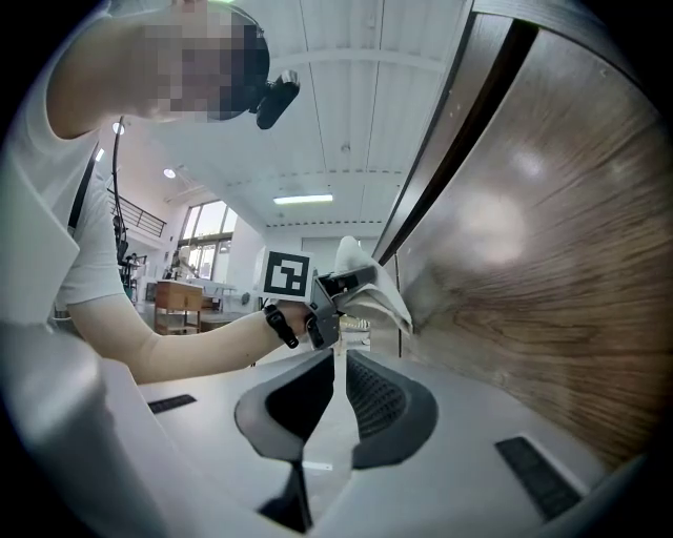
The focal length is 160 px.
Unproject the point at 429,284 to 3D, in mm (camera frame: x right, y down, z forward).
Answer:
(127, 21, 208)

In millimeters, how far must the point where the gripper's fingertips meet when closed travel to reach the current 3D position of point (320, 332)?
137

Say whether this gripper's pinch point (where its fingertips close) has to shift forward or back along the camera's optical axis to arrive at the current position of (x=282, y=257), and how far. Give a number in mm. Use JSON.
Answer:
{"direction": "forward", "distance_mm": 95}

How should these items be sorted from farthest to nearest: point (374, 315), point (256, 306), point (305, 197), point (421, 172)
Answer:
point (256, 306)
point (305, 197)
point (374, 315)
point (421, 172)

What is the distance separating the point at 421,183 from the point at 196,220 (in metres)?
8.840

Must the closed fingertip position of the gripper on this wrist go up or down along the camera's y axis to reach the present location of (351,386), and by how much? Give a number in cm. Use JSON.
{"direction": "down", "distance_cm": 2.8}

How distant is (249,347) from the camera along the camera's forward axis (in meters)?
0.199

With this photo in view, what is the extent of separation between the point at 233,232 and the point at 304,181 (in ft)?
11.932

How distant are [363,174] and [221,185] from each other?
3098 mm

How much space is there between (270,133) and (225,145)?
885mm

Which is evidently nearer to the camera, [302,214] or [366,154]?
[366,154]

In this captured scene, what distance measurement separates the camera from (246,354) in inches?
7.71

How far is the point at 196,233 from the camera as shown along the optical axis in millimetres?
5527

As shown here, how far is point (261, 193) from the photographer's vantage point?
11.137 ft

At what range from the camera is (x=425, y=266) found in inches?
8.72

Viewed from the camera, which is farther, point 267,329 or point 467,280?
point 267,329

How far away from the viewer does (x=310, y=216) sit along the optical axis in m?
4.554

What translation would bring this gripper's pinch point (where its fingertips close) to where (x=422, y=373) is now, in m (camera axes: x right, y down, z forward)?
(0.053, 0.005, -0.032)

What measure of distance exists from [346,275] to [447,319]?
0.152 meters

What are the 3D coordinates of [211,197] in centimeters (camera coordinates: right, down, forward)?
(-560.7, -319.7, 550.7)

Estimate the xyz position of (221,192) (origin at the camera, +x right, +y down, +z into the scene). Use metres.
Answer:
(-2.673, -1.741, 2.898)

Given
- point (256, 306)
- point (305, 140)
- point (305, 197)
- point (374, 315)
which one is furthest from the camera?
point (256, 306)

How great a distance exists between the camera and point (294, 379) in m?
0.075

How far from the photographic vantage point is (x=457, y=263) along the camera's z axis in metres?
0.145

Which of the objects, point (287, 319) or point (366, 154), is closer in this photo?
point (287, 319)

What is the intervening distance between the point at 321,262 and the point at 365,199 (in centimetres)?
229.7

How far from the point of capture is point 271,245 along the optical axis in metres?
4.961
